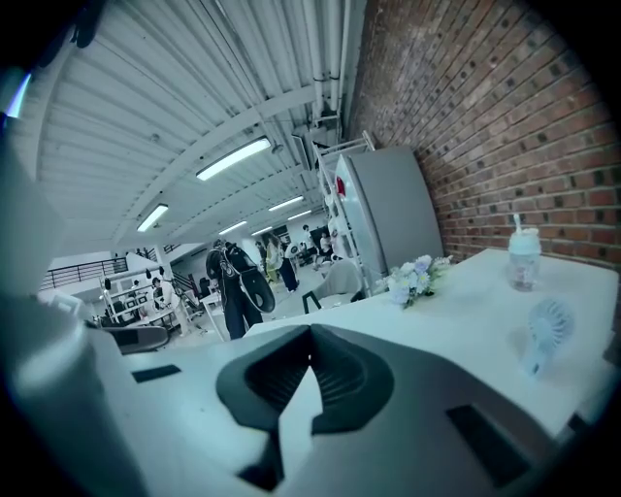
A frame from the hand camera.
(1) In this image, which is closer: point (338, 117) or point (278, 208)?
Solution: point (338, 117)
(2) Report the depth value at point (220, 236).
Solution: 431 cm
(3) At what distance from the camera does point (298, 321) appear?
Solution: 56 cm
(4) More than 30 cm between the camera and point (317, 314)?
Solution: yes
(5) Tell me the distance from the camera to point (370, 129).
Solution: 131 cm
(6) For this image, determine the depth of point (351, 118).
Solution: 157 cm
(7) Point (338, 117) is how far from point (298, 321)?
Solution: 237 cm
